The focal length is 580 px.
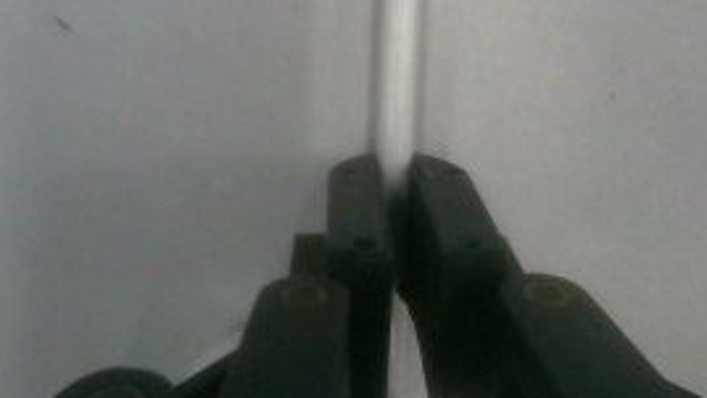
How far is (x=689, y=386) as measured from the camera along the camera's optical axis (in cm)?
12.6

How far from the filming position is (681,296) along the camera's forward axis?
11.9 centimetres

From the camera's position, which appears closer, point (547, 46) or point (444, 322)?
point (444, 322)

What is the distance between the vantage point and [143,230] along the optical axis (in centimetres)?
11.0

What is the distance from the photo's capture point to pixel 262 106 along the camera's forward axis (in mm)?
103

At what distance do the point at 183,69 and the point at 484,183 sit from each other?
2.33 inches

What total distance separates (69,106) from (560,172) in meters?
0.092

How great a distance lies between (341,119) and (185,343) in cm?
5.6

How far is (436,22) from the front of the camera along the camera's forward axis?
10.0 centimetres

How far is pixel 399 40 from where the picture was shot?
10.0 centimetres

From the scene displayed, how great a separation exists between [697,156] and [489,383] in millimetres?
67

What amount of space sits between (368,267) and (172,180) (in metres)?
0.052

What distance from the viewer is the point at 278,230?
111 millimetres

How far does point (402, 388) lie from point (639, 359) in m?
0.050

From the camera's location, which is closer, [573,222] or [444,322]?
[444,322]

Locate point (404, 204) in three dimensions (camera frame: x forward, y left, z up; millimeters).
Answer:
(91, -8, -1)

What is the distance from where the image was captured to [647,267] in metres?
0.117

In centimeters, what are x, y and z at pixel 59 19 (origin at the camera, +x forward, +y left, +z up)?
(9.7, 5.1, 3.1)

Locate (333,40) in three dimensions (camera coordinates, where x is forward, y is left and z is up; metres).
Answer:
(0.100, 0.004, 0.028)

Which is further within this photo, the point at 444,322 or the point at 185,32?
the point at 185,32

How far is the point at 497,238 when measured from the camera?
7.4cm
